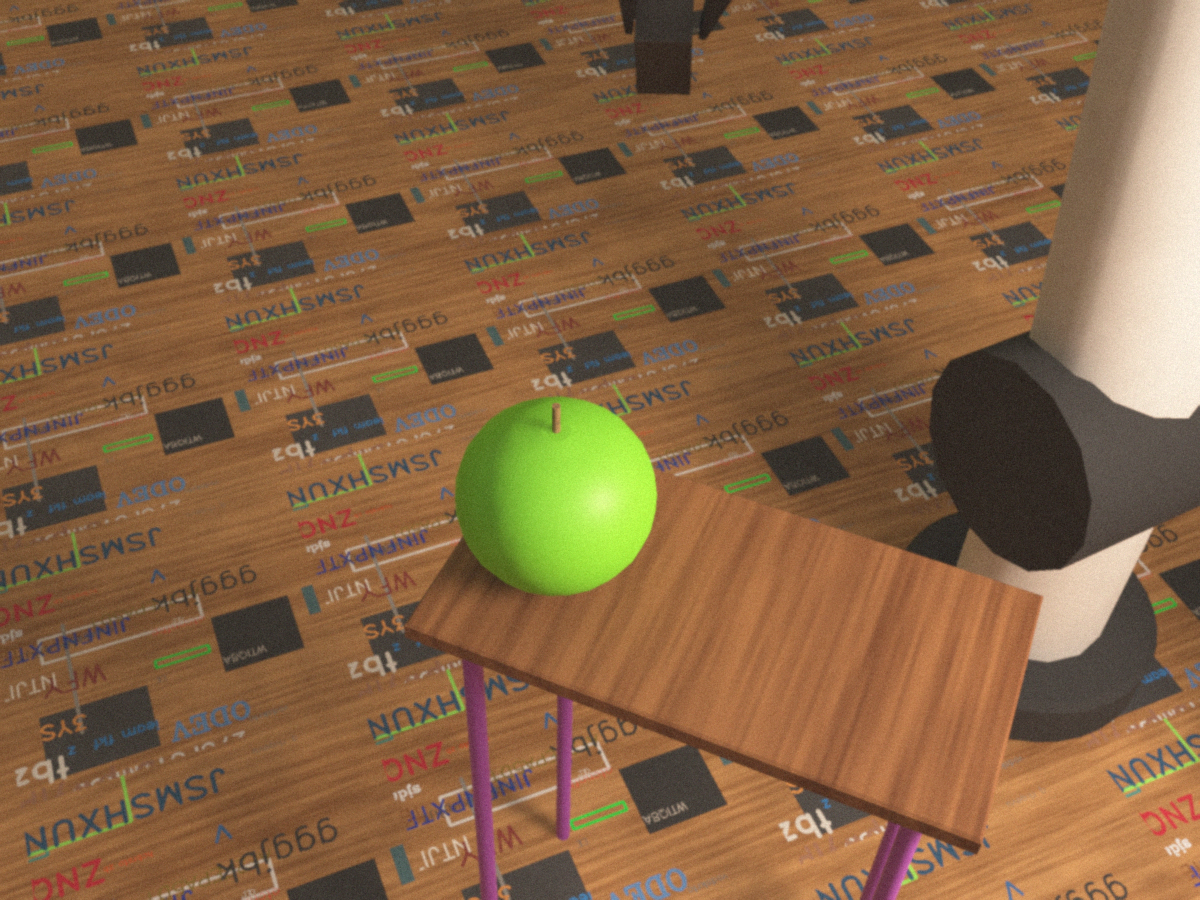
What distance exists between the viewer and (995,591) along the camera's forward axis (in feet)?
1.419

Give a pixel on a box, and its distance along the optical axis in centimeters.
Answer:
[663,46], 84.8 centimeters

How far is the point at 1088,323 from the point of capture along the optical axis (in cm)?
55.6

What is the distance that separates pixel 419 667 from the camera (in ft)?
2.376

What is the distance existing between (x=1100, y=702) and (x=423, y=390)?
0.443 metres

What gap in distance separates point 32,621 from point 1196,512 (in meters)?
0.676

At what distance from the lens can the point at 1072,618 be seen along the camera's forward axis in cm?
67.0

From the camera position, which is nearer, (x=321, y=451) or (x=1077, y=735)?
(x=1077, y=735)

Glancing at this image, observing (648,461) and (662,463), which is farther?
(662,463)

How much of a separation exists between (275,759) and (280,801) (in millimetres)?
24

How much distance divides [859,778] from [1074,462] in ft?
0.773

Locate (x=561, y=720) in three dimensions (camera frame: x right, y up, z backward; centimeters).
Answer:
(-1.6, -11.6, -58.1)

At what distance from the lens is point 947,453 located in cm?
64.5

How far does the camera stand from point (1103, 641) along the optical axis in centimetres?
70.5

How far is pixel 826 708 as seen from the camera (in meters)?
0.400

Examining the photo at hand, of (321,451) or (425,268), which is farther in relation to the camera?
(425,268)

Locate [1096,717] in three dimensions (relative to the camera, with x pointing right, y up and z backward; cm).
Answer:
(25.3, -13.6, -69.0)

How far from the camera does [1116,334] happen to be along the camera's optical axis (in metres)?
0.551
